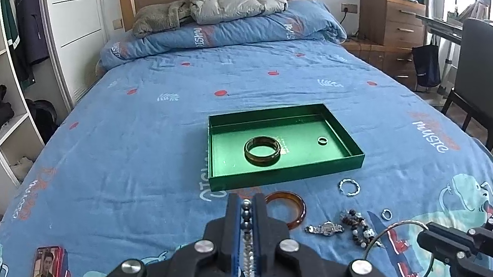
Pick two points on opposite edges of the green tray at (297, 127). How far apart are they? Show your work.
Real span ≈ 31.1 cm
Opposite edges: (208, 154), (350, 136)
Span in the image = √((350 - 208)² + (154 - 136)²) = 143 px
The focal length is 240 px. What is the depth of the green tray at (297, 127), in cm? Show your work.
Depth = focal length × real span / span in the image = 240 × 31.1 / 143 = 52.2 cm
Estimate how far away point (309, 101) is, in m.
0.681
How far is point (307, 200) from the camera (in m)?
0.382
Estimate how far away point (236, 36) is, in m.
1.278
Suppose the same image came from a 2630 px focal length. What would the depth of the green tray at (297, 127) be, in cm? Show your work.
Depth = focal length × real span / span in the image = 2630 × 31.1 / 143 = 572.0 cm
